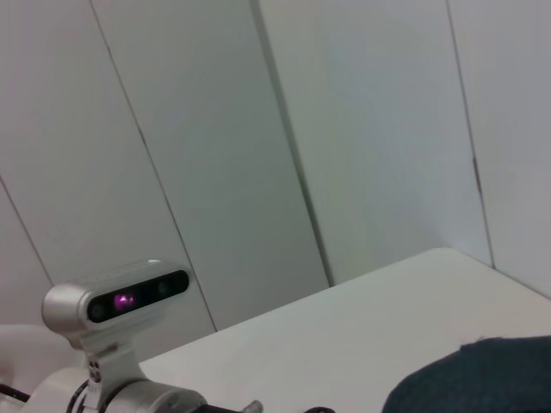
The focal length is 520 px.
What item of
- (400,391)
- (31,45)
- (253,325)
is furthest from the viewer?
(31,45)

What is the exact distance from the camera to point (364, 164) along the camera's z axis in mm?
917

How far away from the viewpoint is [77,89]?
1.283 metres

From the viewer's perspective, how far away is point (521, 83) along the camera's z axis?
19.35 inches

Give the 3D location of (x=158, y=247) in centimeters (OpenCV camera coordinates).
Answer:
(-33.1, 10.6, 141.0)

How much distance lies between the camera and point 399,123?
0.746 m

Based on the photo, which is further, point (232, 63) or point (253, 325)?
point (232, 63)

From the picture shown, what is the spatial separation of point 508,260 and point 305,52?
57.7 cm

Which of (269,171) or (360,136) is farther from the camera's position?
(269,171)

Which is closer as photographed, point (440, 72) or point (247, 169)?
point (440, 72)

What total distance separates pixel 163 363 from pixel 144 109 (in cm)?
82.1

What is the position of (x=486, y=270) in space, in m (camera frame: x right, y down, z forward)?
(0.258, 0.079, 0.660)

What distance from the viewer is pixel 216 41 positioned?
1292 mm

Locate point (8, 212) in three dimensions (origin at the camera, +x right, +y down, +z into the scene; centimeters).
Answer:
(-69.4, 1.0, 133.8)

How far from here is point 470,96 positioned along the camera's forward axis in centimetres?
57.2

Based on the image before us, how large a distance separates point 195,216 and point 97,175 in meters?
0.266

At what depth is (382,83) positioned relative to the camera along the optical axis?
2.475ft

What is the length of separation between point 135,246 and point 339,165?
25.68 inches

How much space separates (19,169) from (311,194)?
73.0 cm

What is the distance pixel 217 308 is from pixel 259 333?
2.775ft

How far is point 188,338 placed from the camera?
149.7 centimetres

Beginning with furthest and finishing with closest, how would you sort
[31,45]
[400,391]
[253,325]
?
[31,45], [253,325], [400,391]

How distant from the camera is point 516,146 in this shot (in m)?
0.529
